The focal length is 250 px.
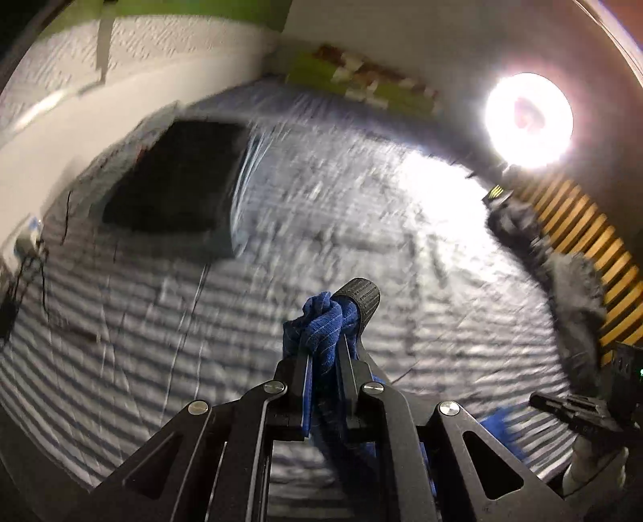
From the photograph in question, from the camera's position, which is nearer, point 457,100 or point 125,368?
point 125,368

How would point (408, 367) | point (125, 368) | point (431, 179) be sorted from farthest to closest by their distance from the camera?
point (431, 179)
point (408, 367)
point (125, 368)

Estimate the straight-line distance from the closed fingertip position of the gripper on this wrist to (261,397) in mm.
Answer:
64

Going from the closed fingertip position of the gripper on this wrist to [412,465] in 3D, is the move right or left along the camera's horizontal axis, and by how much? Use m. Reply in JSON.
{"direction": "right", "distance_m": 0.021}

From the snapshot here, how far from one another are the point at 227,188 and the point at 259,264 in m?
0.116

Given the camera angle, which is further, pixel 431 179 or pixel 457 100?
pixel 457 100

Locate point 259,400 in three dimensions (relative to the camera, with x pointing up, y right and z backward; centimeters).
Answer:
(-4.0, -2.0, -6.9)

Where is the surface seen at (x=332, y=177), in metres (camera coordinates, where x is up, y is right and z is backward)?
(0.190, 0.021, -0.466)

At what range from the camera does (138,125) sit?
47.0cm

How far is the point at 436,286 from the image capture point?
34.8 cm

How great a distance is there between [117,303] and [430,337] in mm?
391

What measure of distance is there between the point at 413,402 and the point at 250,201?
1.207 feet

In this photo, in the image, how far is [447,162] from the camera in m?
0.738

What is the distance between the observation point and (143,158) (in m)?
0.293

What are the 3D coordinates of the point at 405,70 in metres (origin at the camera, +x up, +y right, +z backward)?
(1.204, 0.490, -1.034)

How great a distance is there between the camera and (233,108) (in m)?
0.675

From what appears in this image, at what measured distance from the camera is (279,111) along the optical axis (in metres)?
0.719

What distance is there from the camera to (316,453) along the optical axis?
0.185m

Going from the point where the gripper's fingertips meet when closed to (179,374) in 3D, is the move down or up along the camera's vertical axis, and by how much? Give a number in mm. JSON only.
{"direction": "down", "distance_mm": 64}

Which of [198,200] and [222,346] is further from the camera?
[198,200]

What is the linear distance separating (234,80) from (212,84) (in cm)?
24.4

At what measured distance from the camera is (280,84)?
1.086 metres

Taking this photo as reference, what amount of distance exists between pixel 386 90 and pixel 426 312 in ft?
4.275

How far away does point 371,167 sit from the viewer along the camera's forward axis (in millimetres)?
538

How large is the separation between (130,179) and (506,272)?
713 millimetres

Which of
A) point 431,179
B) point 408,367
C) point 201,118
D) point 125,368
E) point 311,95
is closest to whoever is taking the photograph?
point 125,368

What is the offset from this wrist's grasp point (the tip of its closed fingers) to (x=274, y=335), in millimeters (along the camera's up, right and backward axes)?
(-31, -50, -120)
